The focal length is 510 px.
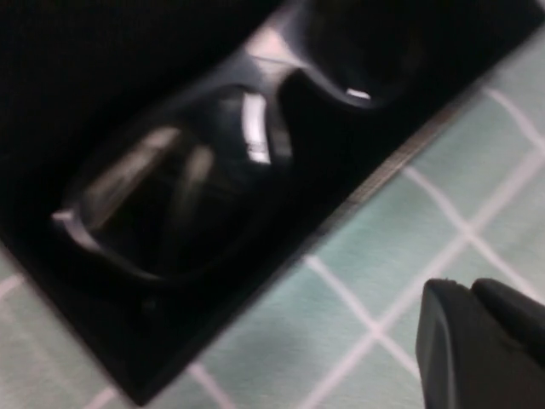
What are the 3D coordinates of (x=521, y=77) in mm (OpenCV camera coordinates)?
(92, -49, 189)

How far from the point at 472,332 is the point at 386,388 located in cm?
8.6

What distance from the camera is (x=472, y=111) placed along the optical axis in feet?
0.596

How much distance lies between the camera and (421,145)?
0.173m

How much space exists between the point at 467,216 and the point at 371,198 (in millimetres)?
33

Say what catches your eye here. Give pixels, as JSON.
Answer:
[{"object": "glasses", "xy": [255, 129]}, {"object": "case", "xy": [174, 334]}]

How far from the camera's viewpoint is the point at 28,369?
0.137m

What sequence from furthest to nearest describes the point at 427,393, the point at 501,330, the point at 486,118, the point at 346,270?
the point at 486,118
the point at 346,270
the point at 501,330
the point at 427,393

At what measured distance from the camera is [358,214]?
0.536 ft

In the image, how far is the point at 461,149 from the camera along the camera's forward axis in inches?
6.95

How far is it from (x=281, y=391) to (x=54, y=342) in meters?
0.063

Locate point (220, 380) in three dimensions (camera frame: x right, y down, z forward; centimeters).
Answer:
(-1.3, 4.7, 14.3)

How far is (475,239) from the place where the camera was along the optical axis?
0.168 m

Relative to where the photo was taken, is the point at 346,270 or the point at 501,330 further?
the point at 346,270

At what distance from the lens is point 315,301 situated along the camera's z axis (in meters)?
0.153

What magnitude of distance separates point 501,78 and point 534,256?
6.6 cm

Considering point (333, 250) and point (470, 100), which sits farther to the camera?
point (470, 100)

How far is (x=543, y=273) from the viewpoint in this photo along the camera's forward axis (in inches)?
6.62
